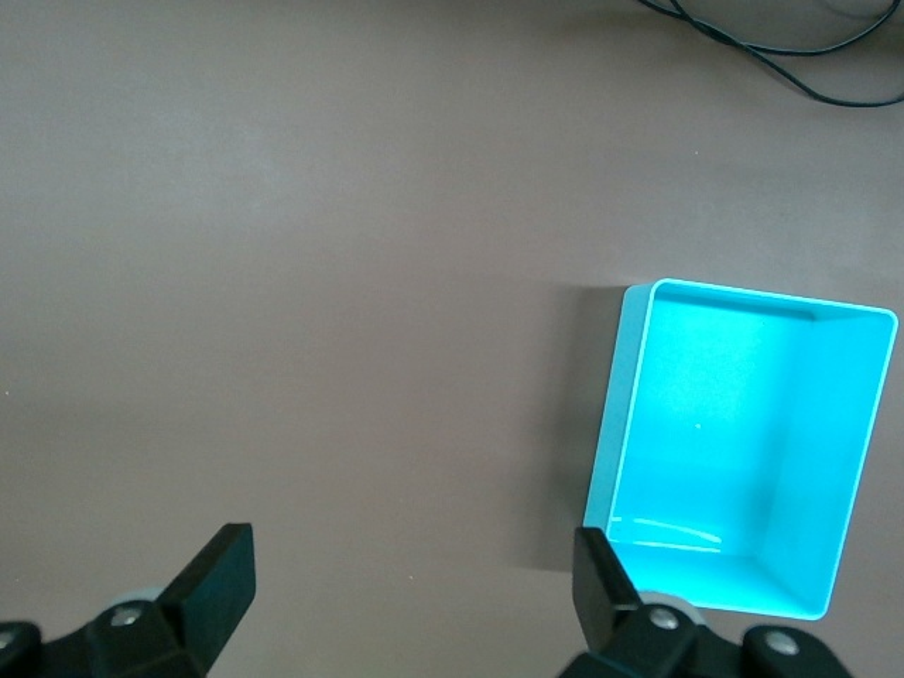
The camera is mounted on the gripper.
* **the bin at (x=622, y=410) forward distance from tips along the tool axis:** 383 mm.
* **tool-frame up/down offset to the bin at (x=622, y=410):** 55 mm down.
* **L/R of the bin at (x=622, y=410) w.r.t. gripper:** Right.
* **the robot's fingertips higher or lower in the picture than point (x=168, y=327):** Lower.
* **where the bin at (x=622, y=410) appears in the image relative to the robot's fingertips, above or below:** Above.
